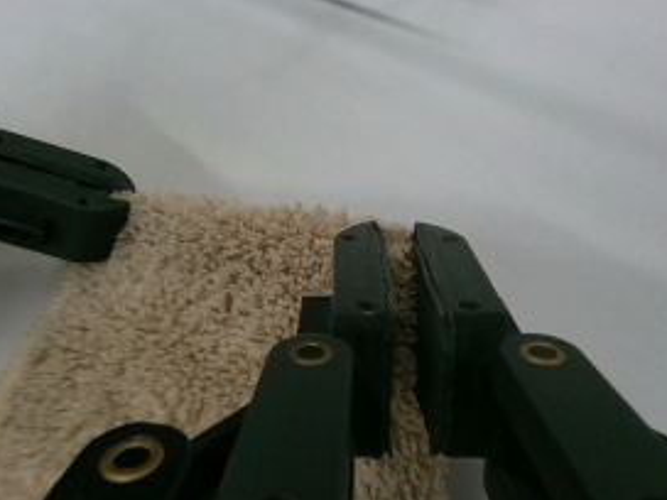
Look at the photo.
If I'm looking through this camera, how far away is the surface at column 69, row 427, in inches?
roughly 5.0 in

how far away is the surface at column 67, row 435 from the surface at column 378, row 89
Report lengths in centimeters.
roughly 13.6 cm

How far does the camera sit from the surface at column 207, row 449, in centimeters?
roughly 6.2 cm

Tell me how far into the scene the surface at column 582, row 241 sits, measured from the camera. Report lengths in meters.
roughly 0.134 m

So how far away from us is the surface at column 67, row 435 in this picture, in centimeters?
roughly 12.7 cm

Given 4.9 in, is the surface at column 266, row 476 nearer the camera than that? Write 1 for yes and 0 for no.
1

